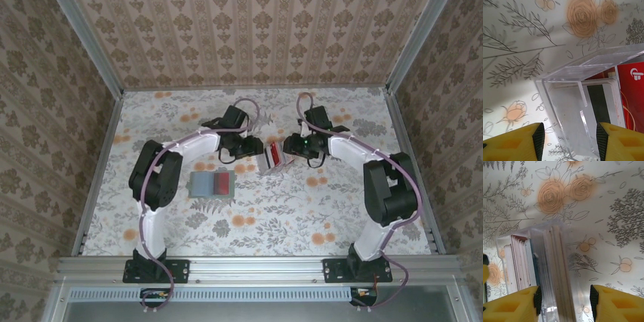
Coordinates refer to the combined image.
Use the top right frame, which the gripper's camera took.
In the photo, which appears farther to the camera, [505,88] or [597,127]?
[505,88]

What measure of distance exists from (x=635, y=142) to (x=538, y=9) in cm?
12.2

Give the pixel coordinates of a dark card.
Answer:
(597, 100)

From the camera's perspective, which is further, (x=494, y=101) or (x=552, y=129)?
(x=552, y=129)

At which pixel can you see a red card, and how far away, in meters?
(635, 97), 0.114 meters

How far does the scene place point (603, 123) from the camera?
8.5 cm

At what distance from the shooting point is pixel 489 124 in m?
0.109

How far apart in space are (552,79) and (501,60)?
4.5cm

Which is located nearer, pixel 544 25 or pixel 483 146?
pixel 483 146

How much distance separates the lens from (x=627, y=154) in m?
0.052

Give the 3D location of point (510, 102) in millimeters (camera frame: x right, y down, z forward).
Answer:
(-46, 20, 116)

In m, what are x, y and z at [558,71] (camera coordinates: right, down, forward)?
(-0.005, -0.009, 0.132)

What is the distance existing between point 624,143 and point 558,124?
0.087 metres

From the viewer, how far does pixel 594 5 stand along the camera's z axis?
0.145m

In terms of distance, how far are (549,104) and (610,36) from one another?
114 mm

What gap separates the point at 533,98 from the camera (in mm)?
125

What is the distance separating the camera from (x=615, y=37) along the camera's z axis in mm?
169

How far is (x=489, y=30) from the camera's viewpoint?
0.100 meters

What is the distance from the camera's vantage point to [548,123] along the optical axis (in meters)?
0.137
